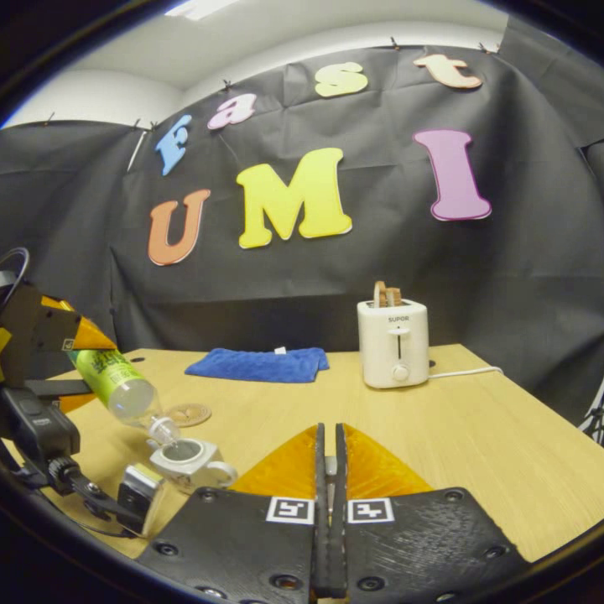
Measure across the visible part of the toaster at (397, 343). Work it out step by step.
Real size: about 12.5 cm
Opposite edges: (359, 345), (428, 342)
Size in pixels = sqrt((428 - 359)^2 + (345 - 342)^2) = 69 px
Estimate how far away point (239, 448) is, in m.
0.285
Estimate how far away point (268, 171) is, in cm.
72.9
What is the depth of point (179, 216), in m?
0.830
